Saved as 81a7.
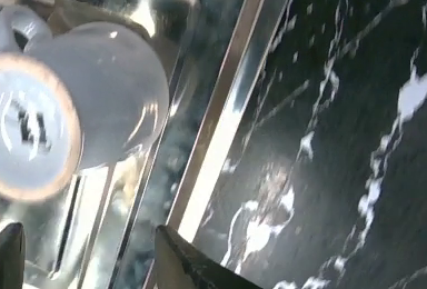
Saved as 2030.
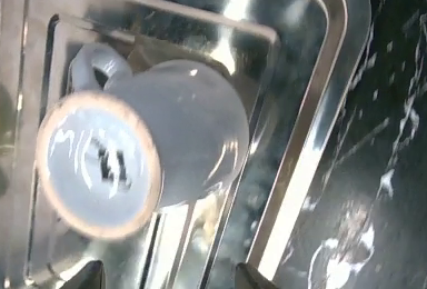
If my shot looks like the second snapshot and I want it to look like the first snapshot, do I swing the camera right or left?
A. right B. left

A.

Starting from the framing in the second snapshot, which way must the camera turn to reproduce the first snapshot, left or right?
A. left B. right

B.

